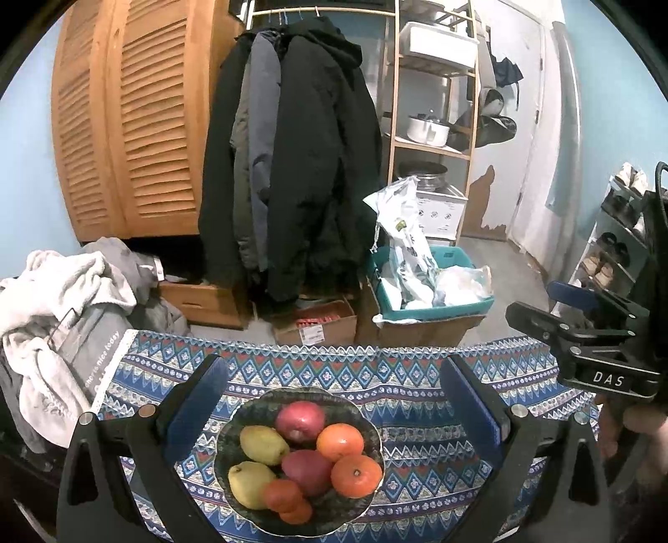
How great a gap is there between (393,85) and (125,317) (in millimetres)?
997

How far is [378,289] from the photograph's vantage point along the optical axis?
689 mm

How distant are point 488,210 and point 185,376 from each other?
203.5 cm

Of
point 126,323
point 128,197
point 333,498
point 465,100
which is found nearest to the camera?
point 333,498

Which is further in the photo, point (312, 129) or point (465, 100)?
point (465, 100)

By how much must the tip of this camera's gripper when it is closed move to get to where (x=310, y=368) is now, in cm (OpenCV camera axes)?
(-4.0, 12.5, 32.4)

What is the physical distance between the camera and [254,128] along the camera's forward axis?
18.61 inches

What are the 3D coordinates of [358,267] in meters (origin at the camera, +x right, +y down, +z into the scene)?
(0.075, -0.042, 0.738)

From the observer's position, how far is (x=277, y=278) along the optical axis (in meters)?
0.64

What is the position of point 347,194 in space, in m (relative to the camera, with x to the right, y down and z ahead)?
(0.038, -0.218, 0.614)

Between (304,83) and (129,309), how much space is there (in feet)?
2.22

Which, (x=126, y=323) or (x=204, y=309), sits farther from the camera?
(x=204, y=309)

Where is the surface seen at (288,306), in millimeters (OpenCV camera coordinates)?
(-163, 91, 935)

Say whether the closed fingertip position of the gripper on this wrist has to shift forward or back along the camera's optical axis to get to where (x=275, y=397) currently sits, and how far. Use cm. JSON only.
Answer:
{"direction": "forward", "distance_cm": 24.4}

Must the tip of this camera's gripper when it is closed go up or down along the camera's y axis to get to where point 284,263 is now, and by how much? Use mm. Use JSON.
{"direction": "up", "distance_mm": 79}

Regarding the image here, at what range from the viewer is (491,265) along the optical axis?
1.47m

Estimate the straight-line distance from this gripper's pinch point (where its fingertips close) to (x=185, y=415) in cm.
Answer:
8.0

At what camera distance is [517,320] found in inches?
5.37

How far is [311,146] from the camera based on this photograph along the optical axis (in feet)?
1.65

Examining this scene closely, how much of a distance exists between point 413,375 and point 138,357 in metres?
0.55

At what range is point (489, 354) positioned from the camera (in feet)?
1.51

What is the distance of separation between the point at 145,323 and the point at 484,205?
83.03 inches

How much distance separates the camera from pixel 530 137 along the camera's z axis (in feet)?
3.97

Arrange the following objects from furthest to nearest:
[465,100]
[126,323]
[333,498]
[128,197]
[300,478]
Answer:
[465,100] > [128,197] > [126,323] > [333,498] > [300,478]

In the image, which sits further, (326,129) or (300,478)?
(326,129)

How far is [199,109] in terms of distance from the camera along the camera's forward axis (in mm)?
473

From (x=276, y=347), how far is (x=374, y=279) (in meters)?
0.35
